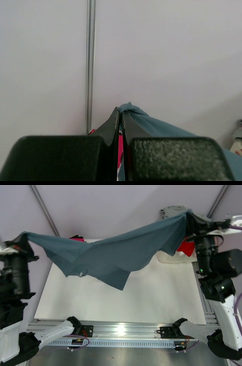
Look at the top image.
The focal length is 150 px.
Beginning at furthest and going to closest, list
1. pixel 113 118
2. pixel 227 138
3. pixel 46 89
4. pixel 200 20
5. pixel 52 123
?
pixel 227 138 > pixel 200 20 > pixel 52 123 > pixel 46 89 > pixel 113 118

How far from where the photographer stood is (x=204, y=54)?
2.218 ft

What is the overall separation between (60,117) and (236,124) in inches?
35.74

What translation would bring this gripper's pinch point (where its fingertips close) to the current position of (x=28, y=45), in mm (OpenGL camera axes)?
(-260, 147, -257)

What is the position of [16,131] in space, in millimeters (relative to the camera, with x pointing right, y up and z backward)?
(-282, -105, -390)

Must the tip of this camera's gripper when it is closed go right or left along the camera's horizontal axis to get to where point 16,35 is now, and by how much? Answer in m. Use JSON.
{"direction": "left", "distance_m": 0.265}

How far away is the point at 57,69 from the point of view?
0.540 meters

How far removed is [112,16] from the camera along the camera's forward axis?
66.6 centimetres

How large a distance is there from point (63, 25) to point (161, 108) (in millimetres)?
626

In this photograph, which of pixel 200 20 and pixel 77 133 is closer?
pixel 200 20

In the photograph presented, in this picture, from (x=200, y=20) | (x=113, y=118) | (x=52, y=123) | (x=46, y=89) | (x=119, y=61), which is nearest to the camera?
(x=113, y=118)

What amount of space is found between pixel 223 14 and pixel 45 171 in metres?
0.790

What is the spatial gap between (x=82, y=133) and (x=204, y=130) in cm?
72.3

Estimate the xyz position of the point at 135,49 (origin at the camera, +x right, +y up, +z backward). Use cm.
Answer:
(6.4, 20.5, -71.5)

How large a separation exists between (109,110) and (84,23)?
0.495 m

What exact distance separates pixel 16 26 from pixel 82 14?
1.105ft

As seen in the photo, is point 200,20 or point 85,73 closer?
point 200,20

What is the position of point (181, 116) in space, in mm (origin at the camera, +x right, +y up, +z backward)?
(336, -143, -839)

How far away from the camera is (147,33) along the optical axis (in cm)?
67.5

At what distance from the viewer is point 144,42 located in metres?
0.693

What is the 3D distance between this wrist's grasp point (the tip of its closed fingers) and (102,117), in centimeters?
80.0

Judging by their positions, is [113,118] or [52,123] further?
[52,123]

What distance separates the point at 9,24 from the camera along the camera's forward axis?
351 mm

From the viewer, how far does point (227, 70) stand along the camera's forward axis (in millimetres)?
690

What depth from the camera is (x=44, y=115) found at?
492 mm

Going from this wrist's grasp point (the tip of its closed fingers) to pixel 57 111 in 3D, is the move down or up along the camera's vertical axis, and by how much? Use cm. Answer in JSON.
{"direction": "down", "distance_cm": 6.0}

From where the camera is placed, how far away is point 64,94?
1.994 feet
